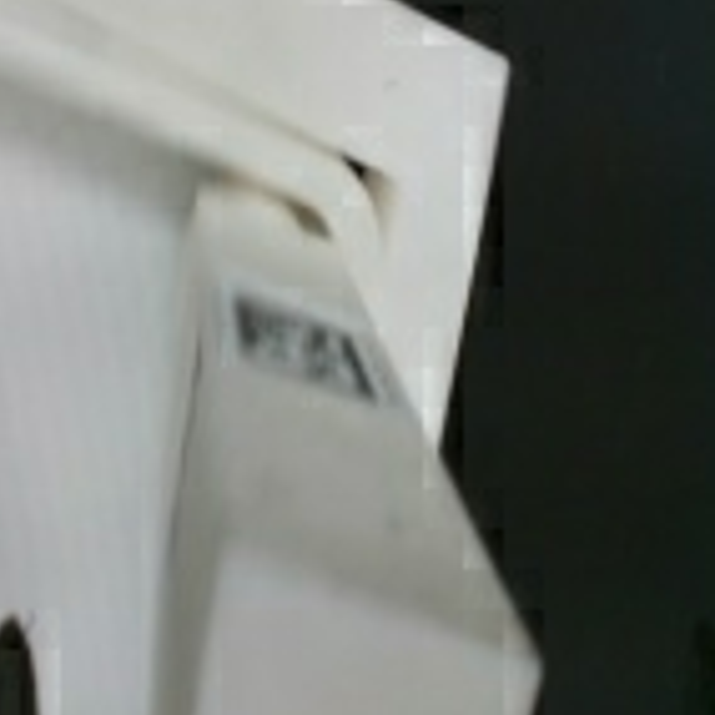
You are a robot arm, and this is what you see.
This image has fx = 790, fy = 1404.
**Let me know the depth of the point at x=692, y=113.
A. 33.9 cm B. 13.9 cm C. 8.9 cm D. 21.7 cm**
D

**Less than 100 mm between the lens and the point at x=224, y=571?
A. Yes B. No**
A

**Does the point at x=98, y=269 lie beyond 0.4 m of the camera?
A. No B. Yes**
A

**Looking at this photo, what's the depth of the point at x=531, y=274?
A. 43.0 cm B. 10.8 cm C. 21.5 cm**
C

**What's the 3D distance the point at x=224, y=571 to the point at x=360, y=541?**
1.6 cm

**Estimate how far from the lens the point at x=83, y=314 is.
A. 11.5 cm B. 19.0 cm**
B

